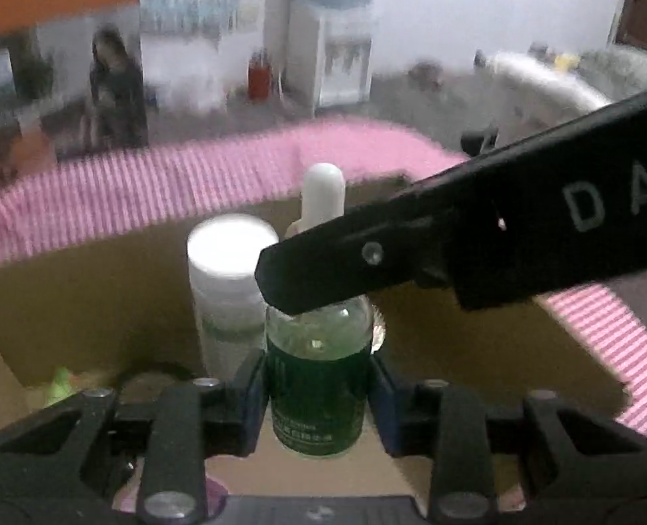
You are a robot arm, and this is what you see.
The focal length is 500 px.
[INFO] the spot at pixel 436,512/the spot at pixel 131,106 closer to camera: The spot at pixel 436,512
[INFO] estimated depth of the spot at pixel 582,49: 253 cm
[INFO] the spot at pixel 436,512 distance from the spot at pixel 271,489: 23 cm
[INFO] the spot at pixel 131,106 to the spot at pixel 639,470 dist: 124 cm
[INFO] the spot at pixel 639,470 range from camera: 6 cm
[INFO] measured depth of the spot at pixel 168,56: 171 cm
[INFO] farther item, the spot at pixel 340,41 vs the spot at pixel 271,489: The spot at pixel 340,41
[INFO] 3D distance between the spot at pixel 340,41 and the spot at pixel 168,56: 65 cm
